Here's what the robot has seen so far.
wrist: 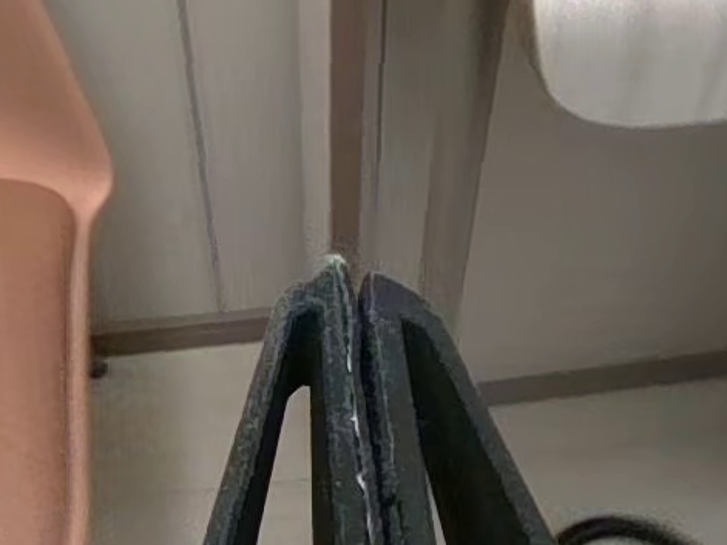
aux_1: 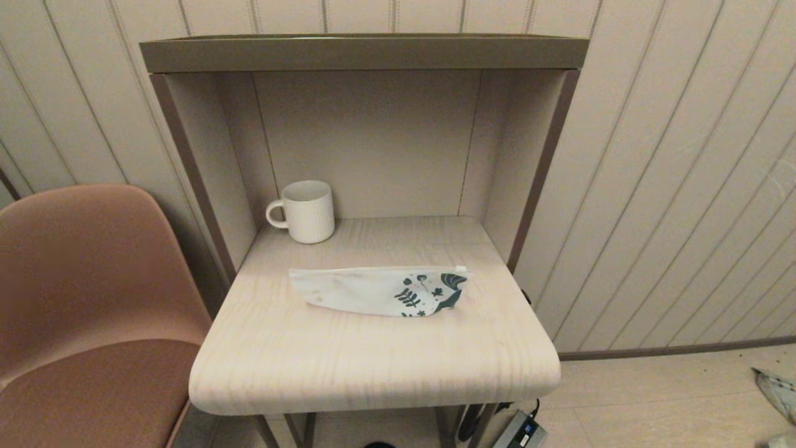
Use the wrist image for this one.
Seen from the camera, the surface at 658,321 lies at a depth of 1043 mm.
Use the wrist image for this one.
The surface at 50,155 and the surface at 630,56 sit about 493 mm from each other.
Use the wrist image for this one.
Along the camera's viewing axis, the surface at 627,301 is 1009 mm out.
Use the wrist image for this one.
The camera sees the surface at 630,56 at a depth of 303 mm.
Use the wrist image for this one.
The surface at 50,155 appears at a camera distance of 696 mm.
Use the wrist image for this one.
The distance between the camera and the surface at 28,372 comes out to 563 mm.
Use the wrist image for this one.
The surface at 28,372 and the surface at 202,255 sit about 544 mm from each other.
